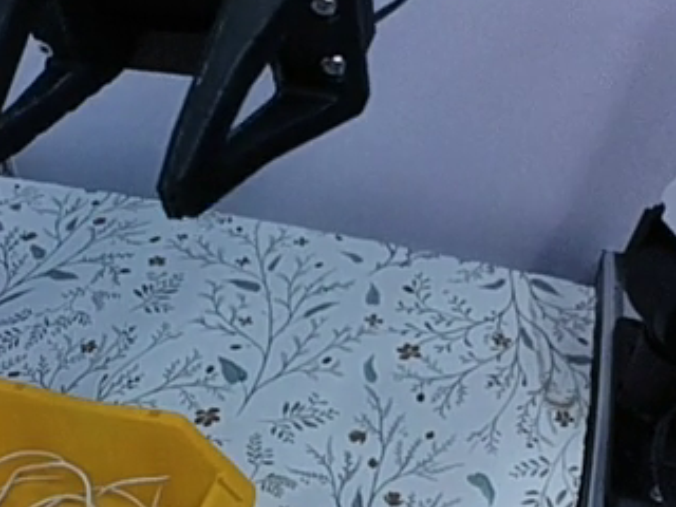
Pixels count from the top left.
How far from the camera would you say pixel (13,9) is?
About 17.7 centimetres.
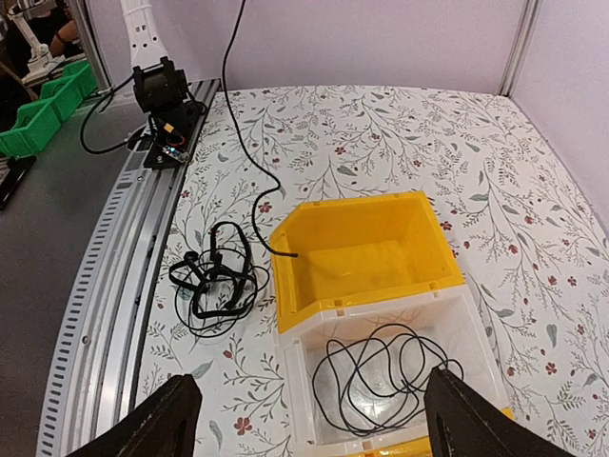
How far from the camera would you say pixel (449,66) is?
About 66.9 centimetres.
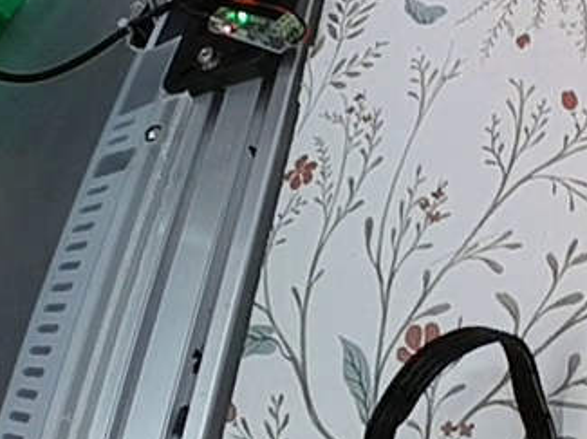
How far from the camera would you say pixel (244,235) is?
About 23.7 centimetres.
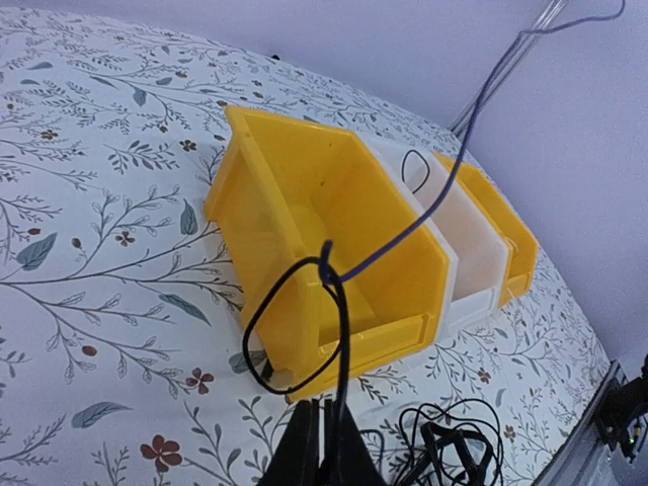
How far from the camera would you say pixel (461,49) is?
About 69.4 centimetres.
